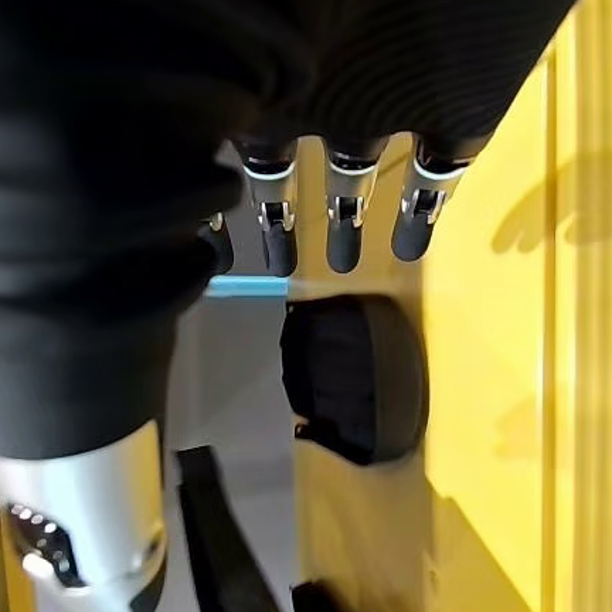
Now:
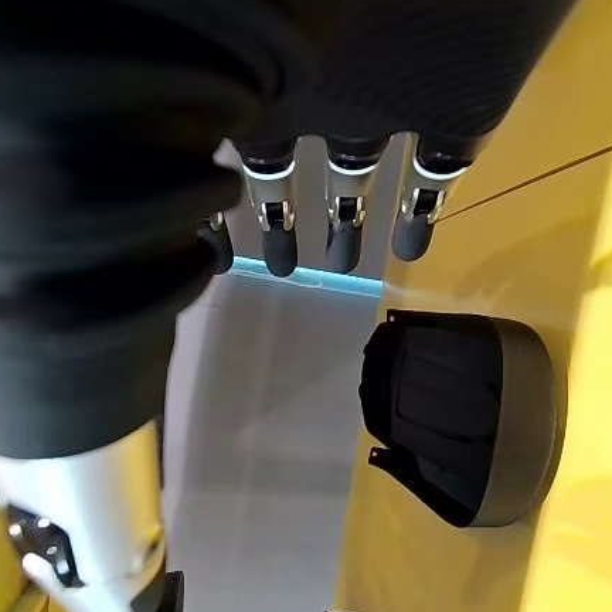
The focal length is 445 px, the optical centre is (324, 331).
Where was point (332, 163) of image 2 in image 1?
on the gripper
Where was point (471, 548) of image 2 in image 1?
[386, 487]
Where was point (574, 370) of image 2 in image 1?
[426, 322]
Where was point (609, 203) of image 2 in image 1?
hidden
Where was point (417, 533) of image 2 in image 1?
[348, 490]
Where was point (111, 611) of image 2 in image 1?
on the gripper
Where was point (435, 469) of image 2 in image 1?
[350, 430]
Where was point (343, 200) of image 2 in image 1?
on the gripper
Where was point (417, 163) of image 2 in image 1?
on the gripper
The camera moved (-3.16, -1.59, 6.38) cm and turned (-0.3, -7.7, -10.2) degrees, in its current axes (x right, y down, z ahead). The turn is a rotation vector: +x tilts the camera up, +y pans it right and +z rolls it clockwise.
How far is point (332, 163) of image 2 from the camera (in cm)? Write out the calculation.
In image 1: it moves with the camera, so can't triangulate
Estimated depth ≈ 14.5 cm
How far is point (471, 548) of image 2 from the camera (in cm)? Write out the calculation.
In image 1: (386, 487)
Lens distortion: small
With the camera's turn undone = (386, 487) rotated by (0.3, 7.7, 10.2) degrees = (419, 502)
Parallax in x = 419 - 471 = -52 px
Pixels from centre = 419 - 324 = 95 px
Depth = (focal length * move right - pixels from centre * move ahead) / parallax = (445 * (-3.16) - 95 * 6.38) / (-52) = (-1406.2 - 606.1) / (-52) = -2012.3 / (-52) = 38.7 cm
